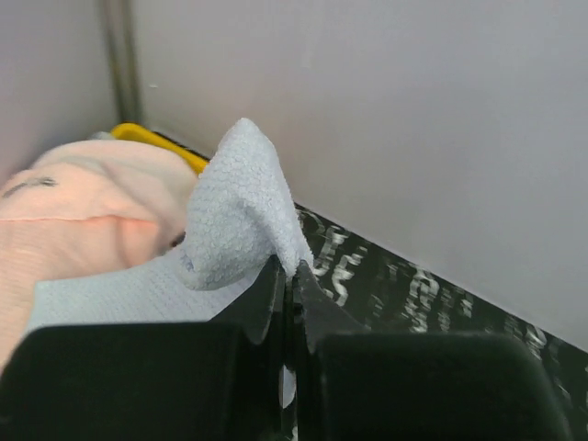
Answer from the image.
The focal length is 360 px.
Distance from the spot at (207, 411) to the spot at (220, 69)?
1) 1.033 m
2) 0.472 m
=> 2
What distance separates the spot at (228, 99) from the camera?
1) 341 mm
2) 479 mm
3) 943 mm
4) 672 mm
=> 2
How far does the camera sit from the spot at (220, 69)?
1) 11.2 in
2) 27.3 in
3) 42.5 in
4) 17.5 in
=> 4
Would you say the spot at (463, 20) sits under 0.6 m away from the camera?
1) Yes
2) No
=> 1
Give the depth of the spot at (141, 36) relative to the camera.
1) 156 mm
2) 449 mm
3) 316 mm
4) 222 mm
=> 2
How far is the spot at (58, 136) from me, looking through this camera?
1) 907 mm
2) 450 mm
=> 2
